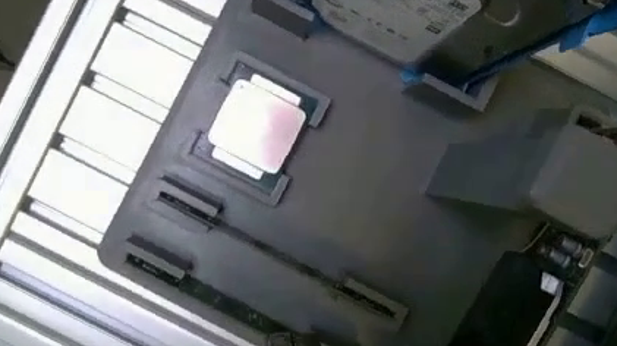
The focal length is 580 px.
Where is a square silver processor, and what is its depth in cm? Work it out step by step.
Position in the image: (260, 119)
Edges: (236, 169), (278, 85)
Apparent span = sqrt((278 - 236)^2 + (169 - 85)^2) = 94 px
Physical span ≈ 4.9 cm
Depth = focal length * physical span / apparent span = 580 * 4.9 / 94 = 30.2 cm
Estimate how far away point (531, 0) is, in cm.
18.5
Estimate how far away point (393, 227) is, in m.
0.31
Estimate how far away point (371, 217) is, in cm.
31.3
